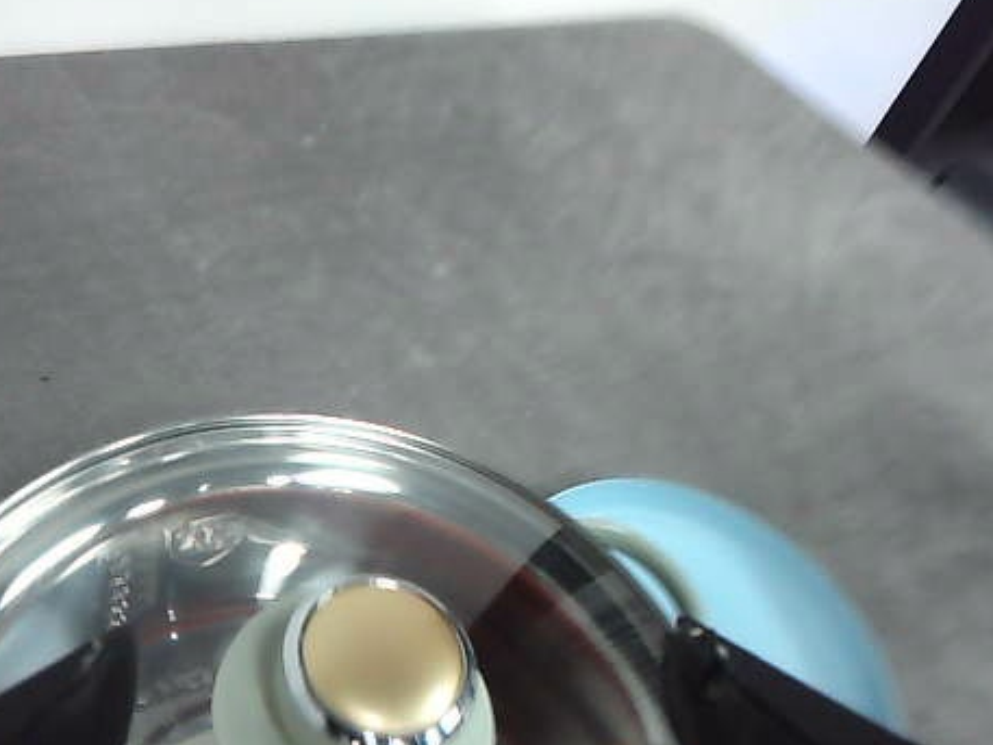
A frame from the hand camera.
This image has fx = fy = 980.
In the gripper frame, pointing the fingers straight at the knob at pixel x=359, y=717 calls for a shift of 0.01 m to the left and 0.06 m down.
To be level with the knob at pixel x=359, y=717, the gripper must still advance 0.07 m.
